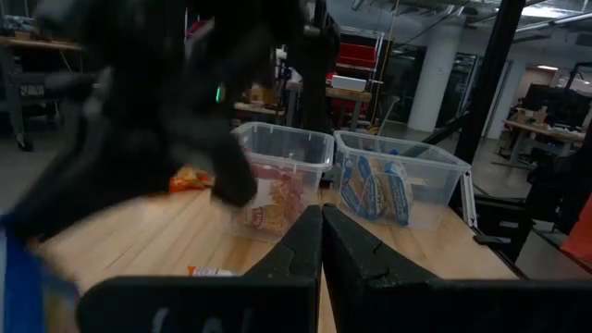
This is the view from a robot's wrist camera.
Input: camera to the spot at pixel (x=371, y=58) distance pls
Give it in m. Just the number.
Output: 4.50
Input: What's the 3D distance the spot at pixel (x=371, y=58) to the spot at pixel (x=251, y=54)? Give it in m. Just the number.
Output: 4.71
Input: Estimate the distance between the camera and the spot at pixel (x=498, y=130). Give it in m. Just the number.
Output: 5.33
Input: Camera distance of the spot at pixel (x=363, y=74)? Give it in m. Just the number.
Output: 4.46
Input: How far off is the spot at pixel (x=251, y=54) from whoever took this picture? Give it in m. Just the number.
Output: 0.21
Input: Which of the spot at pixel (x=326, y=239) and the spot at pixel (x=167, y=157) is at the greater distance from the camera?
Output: spot at pixel (x=167, y=157)
